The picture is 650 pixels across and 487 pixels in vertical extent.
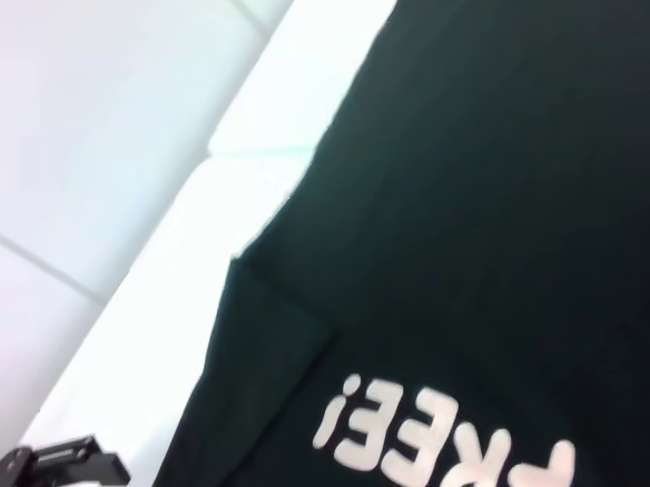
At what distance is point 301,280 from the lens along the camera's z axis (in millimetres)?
542

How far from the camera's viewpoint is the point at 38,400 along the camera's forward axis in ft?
2.541

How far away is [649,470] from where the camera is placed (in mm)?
290

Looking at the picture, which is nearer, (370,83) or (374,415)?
(374,415)

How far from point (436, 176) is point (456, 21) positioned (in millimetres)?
184

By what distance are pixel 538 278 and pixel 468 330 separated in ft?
0.167

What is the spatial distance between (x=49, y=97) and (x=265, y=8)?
0.306m

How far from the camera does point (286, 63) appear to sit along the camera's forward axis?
814 mm

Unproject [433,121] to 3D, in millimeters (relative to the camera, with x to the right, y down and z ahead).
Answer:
(88, -99, 547)

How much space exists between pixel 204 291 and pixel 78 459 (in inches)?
9.92

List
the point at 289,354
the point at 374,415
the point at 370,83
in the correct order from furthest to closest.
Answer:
the point at 370,83, the point at 289,354, the point at 374,415

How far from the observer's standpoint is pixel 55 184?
0.760 metres

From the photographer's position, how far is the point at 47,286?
769 millimetres

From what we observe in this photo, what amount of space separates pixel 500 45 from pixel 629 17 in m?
0.106

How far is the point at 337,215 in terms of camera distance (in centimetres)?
56.4

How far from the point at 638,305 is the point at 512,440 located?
3.65 inches

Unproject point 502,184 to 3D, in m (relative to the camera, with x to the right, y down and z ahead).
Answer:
(0.119, -0.040, 0.454)

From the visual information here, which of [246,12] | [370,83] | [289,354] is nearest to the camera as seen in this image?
[289,354]

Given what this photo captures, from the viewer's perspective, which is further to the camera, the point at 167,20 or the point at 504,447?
the point at 167,20

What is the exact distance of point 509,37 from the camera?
21.38 inches

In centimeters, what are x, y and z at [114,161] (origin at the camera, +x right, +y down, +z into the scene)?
(-24.7, -9.6, 79.7)

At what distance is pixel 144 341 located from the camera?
0.668m

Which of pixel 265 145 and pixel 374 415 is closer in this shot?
pixel 374 415
